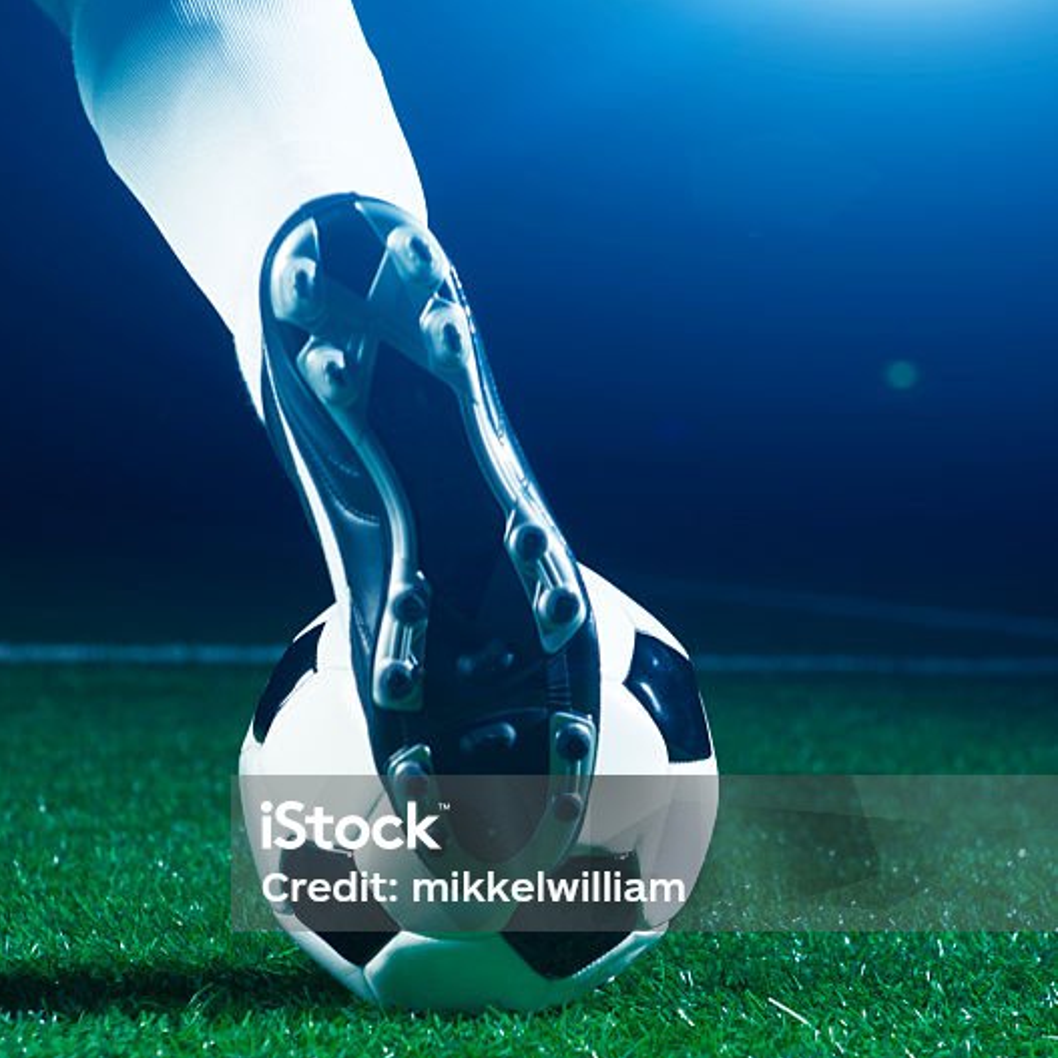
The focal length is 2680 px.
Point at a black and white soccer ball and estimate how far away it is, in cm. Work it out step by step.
Location: (490, 938)
Edges: (253, 852), (713, 806)
Size in the image = sqrt((713 - 253)^2 + (852 - 806)^2) = 462 px
Actual size ≈ 20.5 cm
Distance from the camera = focal length * actual size / size in the image = 2680 * 20.5 / 462 = 118.9 cm
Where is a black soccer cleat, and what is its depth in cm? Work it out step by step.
Location: (428, 510)
Edges: (316, 201), (551, 856)
Size in the image = sqrt((551 - 316)^2 + (856 - 201)^2) = 696 px
Actual size ≈ 29.0 cm
Distance from the camera = focal length * actual size / size in the image = 2680 * 29.0 / 696 = 111.7 cm
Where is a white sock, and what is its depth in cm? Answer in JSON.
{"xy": [227, 87], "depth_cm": 120.2}
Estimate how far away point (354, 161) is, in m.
1.188
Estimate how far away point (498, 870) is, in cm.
113.9
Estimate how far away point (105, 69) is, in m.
1.252
